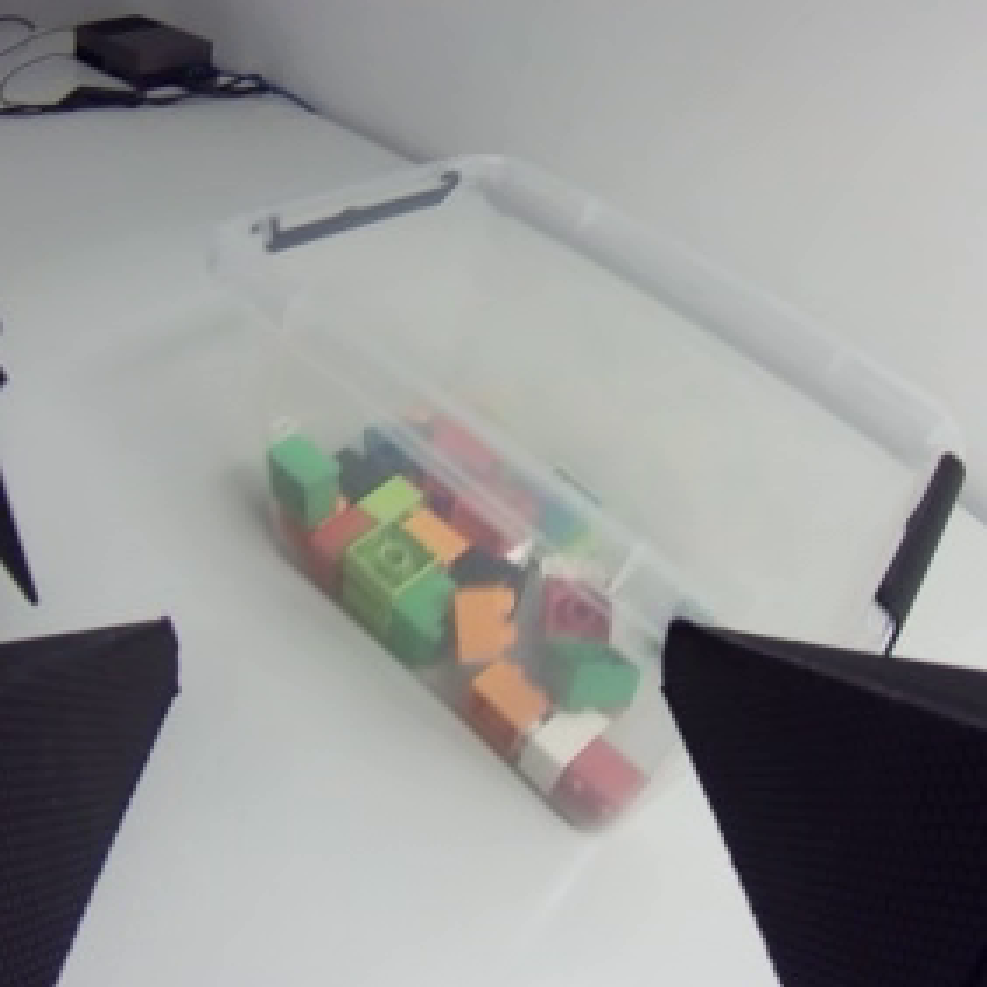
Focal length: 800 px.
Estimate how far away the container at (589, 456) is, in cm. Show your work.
Actual size ≈ 23.2 cm
Edges: (375, 637), (709, 264)
Size in pixels = sqrt((709 - 375)^2 + (637 - 264)^2) = 501 px
Depth = focal length * actual size / size in pixels = 800 * 23.2 / 501 = 37.0 cm
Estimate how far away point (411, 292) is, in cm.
40.7
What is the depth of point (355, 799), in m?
0.31
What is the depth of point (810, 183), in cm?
55.3
